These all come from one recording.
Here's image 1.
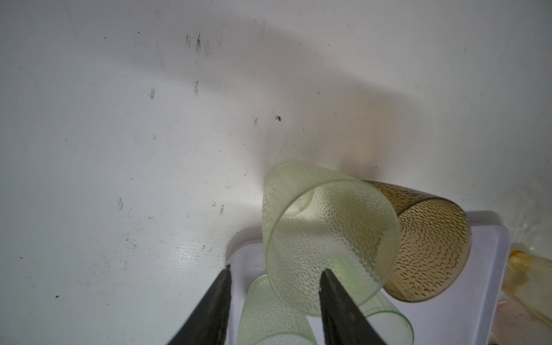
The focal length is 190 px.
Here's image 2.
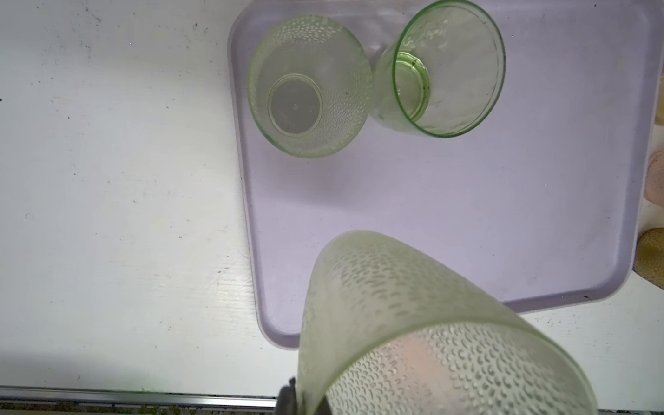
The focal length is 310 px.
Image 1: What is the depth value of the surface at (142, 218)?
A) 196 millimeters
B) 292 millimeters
A

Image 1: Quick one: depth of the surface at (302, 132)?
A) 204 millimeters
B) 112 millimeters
A

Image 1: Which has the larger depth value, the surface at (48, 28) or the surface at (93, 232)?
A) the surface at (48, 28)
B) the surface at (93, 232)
B

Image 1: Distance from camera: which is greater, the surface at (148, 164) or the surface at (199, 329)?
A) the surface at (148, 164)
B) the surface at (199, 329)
A

